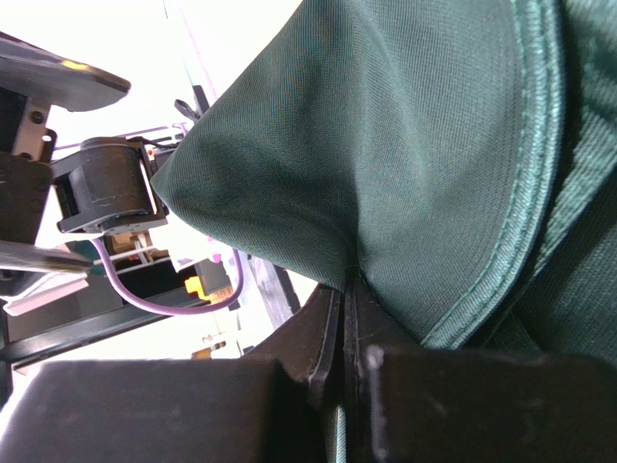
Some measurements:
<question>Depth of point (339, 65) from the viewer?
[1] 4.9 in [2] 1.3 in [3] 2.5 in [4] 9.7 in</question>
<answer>1</answer>
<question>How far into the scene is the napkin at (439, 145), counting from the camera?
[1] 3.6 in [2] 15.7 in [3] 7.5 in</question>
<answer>1</answer>
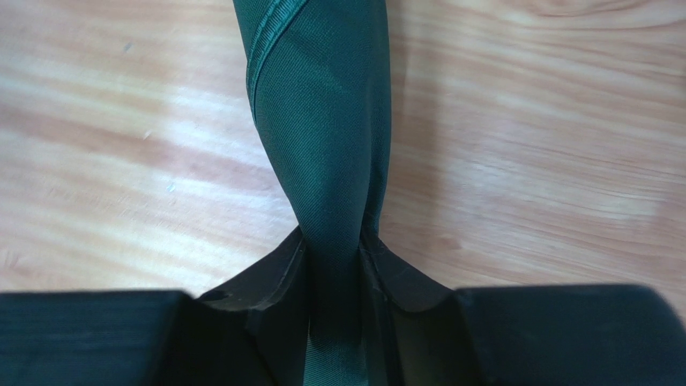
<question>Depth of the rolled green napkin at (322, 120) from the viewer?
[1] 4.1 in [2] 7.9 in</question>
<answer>1</answer>
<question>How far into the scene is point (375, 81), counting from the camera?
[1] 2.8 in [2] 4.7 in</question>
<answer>2</answer>
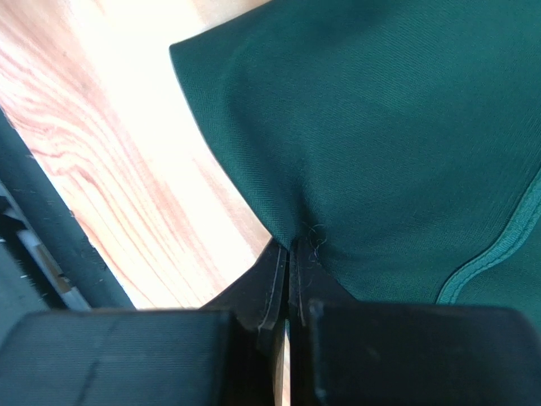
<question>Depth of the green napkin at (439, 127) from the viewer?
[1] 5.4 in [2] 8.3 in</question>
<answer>1</answer>
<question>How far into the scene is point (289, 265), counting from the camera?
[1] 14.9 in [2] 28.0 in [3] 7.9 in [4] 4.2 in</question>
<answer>4</answer>
